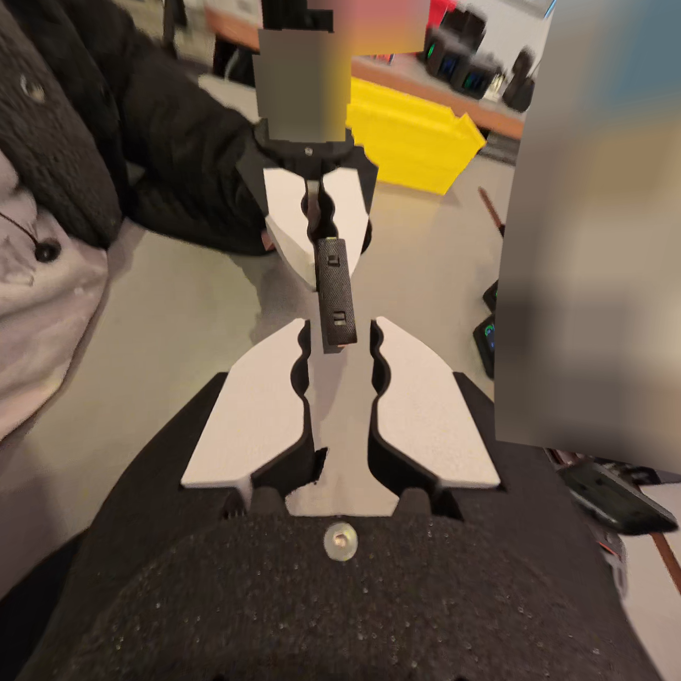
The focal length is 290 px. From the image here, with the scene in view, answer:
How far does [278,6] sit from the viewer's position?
0.152 m

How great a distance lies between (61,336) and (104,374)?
41 millimetres

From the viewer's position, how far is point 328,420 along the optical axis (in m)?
0.271

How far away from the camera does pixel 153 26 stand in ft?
6.652

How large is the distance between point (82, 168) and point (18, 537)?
0.270m

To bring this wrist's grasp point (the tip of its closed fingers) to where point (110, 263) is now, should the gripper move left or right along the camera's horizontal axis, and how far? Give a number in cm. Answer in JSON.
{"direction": "left", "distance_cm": 23.7}

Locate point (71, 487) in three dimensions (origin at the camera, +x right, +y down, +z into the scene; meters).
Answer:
(-0.187, 0.102, 0.198)

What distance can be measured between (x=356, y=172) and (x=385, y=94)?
0.414 m

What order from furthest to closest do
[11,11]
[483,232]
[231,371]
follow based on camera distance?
[483,232] → [11,11] → [231,371]

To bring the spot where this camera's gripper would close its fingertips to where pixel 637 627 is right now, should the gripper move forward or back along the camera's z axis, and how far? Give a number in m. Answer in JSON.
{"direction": "forward", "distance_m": 0.106}

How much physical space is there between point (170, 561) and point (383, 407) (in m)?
0.055

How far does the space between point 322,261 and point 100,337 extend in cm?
23.5

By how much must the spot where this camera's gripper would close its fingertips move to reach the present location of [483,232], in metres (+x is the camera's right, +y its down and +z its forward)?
(0.264, -0.191, 0.385)

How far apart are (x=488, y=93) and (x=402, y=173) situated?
405 millimetres

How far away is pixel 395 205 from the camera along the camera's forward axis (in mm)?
499

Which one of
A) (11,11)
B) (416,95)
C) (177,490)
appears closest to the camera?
(177,490)

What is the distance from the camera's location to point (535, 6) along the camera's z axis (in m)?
2.891

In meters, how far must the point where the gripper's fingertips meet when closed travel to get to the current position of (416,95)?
0.707

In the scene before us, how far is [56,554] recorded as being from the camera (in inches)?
6.73

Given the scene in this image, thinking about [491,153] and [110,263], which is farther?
[491,153]

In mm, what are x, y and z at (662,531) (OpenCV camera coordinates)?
(246, 146, 219)

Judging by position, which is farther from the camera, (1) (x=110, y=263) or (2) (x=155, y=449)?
(1) (x=110, y=263)

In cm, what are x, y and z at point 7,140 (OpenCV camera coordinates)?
(-22.0, -13.2, 18.9)

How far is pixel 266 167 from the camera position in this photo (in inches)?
7.59

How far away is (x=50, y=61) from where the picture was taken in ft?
0.662

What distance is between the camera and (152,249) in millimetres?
317

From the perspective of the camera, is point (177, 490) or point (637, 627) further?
point (637, 627)
